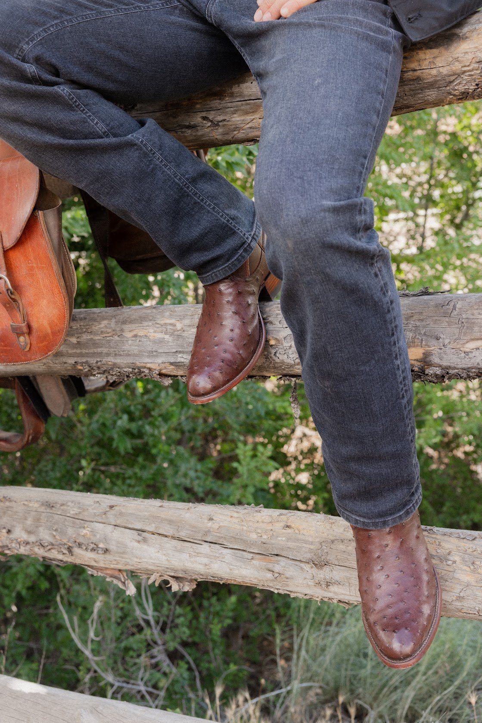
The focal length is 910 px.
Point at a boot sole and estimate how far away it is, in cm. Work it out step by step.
Location: (262, 296)
Opposite edges: (206, 403), (280, 280)
Size in the image = √((280 − 206)² + (403 − 280)²) = 144 px
Actual size ≈ 22.7 cm
Depth = focal length × actual size ÷ size in the image = 910 × 22.7 ÷ 144 = 143.5 cm
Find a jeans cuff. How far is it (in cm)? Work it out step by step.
Location: (387, 520)
Opposite edges: (346, 521), (419, 505)
Size in the image = √((419 − 346)² + (521 − 505)²) = 75 px
Actual size ≈ 10.0 cm
Depth = focal length × actual size ÷ size in the image = 910 × 10.0 ÷ 75 = 121.3 cm
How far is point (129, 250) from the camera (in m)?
1.640
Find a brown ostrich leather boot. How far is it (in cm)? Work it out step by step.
Location: (231, 329)
Opposite edges: (200, 403), (264, 235)
Size in the image = √((264 − 200)² + (403 − 235)²) = 180 px
Actual size ≈ 26.6 cm
Depth = focal length × actual size ÷ size in the image = 910 × 26.6 ÷ 180 = 134.5 cm
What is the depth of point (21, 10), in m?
1.261
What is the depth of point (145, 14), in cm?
128.0
